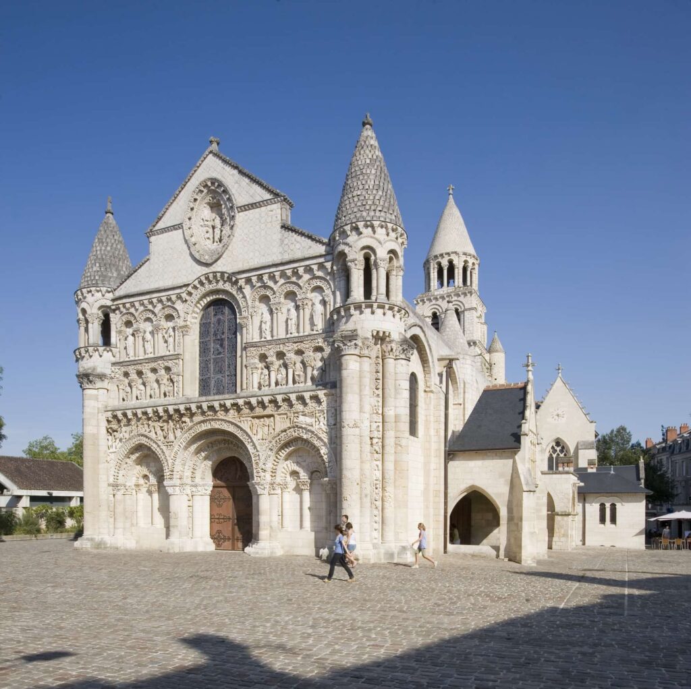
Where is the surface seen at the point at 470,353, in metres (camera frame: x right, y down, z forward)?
(5.73, 0.42, 32.81)

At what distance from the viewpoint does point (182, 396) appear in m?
27.2

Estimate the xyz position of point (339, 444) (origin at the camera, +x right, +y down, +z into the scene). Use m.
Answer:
(-0.20, 3.20, 22.75)

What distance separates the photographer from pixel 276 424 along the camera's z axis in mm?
24578

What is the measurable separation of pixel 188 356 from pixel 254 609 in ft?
51.9

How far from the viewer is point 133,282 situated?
29.6 metres

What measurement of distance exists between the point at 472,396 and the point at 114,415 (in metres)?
15.7

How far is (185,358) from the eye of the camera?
2762cm

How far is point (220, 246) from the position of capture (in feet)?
90.8

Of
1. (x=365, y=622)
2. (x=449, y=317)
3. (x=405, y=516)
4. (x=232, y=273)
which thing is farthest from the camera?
(x=449, y=317)

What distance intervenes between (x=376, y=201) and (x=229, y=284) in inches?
265

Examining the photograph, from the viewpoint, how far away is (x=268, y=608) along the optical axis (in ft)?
43.5

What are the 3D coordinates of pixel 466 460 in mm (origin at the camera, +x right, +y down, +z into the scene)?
(4615, 4409, 27172)

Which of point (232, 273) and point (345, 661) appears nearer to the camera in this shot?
point (345, 661)

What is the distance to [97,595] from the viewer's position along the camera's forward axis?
49.1ft

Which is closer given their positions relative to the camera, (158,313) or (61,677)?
(61,677)

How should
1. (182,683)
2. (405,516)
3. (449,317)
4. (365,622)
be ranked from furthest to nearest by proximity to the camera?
1. (449,317)
2. (405,516)
3. (365,622)
4. (182,683)

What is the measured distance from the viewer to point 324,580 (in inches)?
693

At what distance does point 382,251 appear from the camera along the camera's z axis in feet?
77.9

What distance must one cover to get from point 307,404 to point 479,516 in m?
11.3

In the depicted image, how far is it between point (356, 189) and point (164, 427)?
11.4 metres

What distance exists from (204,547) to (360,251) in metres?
12.2
